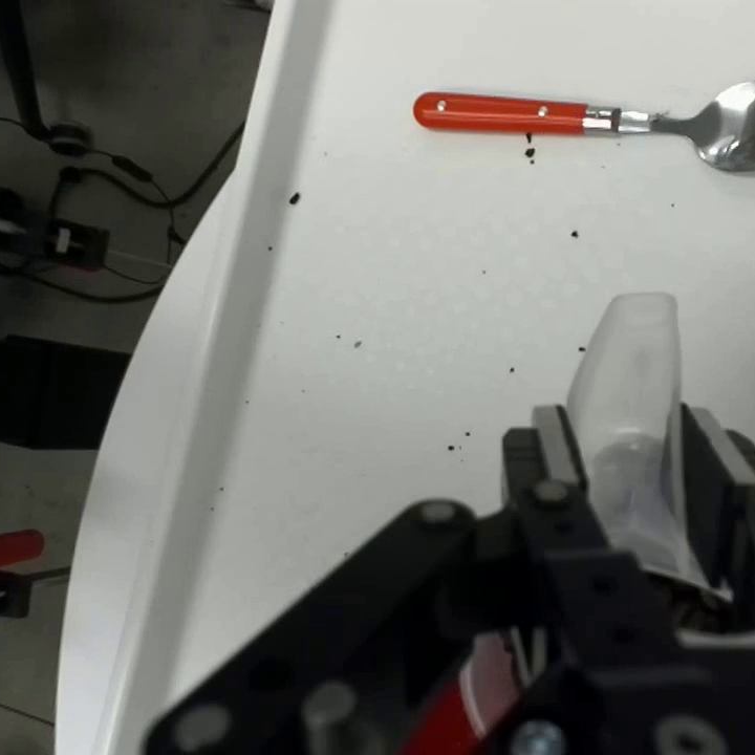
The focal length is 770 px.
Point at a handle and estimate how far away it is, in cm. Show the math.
Location: (447, 111)
Opposite edges: (413, 109), (585, 117)
Size in pixels = √((585 − 413)² + (117 − 109)²) = 172 px
True size ≈ 8.3 cm
Distance = focal length × true size / size in pixels = 770 × 8.3 / 172 = 37.2 cm
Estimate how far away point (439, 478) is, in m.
0.36
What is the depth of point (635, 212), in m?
0.34
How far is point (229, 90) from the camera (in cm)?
134.9
